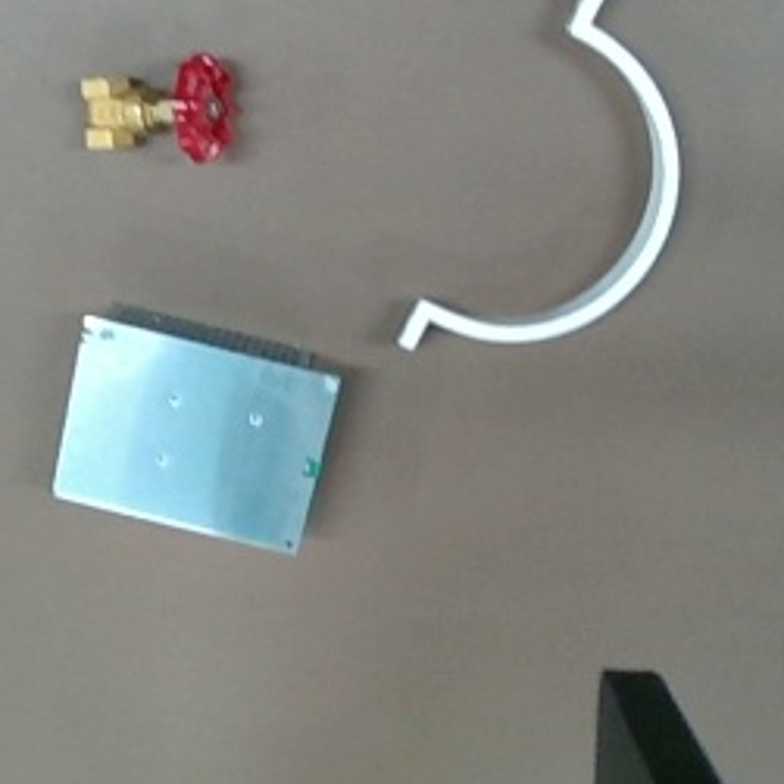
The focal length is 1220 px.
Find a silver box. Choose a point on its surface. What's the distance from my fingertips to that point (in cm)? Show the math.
Where the fingertips would meet: pixel (240, 736), depth ~ 16.4 cm
Silver box: pixel (198, 423), depth ~ 60.7 cm
Ahead = object depth - fingertip depth = 60.7 - 16.4 = 44.3 cm
Right of the fingertips ~ -4.9 cm
Down from the fingertips ~ 1.0 cm
Distance = sqrt(ahead**2 + right**2 + down**2) = sqrt(44.3**2 + (-4.9)**2 + 1.0**2) = 44.6 cm
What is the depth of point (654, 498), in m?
0.64
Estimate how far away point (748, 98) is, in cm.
59.5
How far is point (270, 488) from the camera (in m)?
0.61
